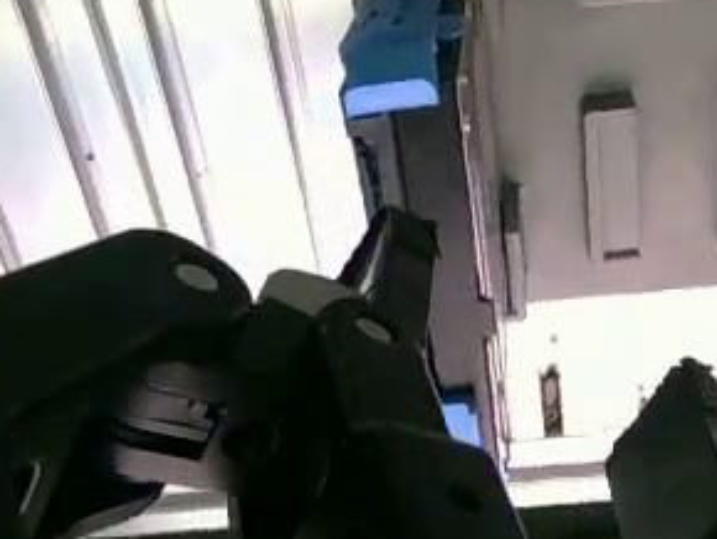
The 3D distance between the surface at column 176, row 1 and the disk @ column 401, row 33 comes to 173 mm.
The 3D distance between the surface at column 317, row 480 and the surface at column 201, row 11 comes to 267 mm.
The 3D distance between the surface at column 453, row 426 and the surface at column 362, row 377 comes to 111 mm.
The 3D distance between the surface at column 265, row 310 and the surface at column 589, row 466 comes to 325 mm.
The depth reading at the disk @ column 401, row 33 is 190 mm.
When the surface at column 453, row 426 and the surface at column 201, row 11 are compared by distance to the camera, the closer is the surface at column 453, row 426.
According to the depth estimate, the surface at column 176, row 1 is 344 mm from the camera.
